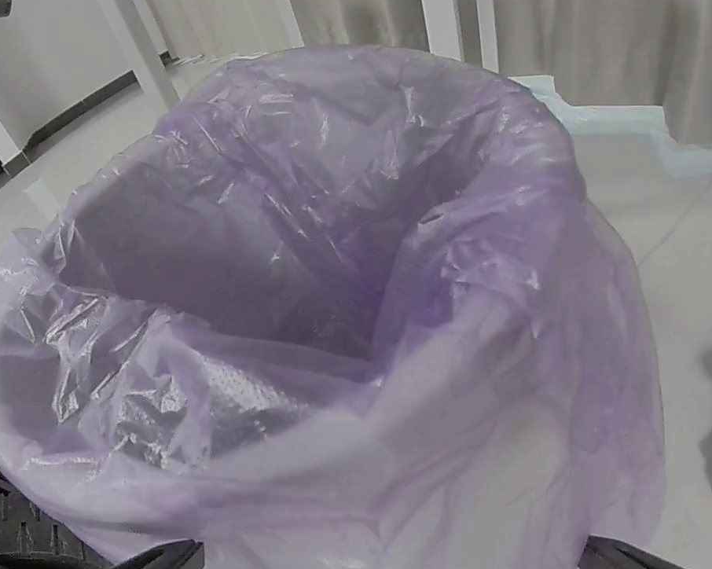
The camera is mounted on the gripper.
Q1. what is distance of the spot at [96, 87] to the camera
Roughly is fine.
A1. Estimated at 2.48 metres.

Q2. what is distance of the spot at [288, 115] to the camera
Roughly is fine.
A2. Estimated at 0.21 metres.

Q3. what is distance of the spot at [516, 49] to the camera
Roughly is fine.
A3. Estimated at 0.69 metres.

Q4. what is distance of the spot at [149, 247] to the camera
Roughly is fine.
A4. Estimated at 0.22 metres.

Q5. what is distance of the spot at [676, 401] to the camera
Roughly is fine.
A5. Estimated at 0.26 metres.

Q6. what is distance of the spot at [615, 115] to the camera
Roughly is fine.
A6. Estimated at 0.59 metres.

